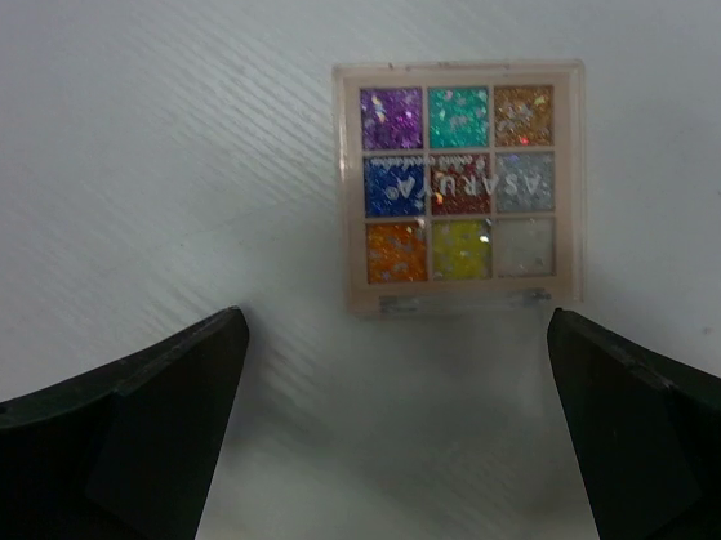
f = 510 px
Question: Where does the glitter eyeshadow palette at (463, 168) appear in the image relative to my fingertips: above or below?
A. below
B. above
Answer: B. above

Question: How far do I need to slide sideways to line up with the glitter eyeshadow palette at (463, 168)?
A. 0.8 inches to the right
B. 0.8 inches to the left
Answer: A. 0.8 inches to the right

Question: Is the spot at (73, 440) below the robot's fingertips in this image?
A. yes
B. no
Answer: A. yes

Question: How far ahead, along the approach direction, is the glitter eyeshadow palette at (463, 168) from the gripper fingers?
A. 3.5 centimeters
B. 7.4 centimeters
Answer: A. 3.5 centimeters

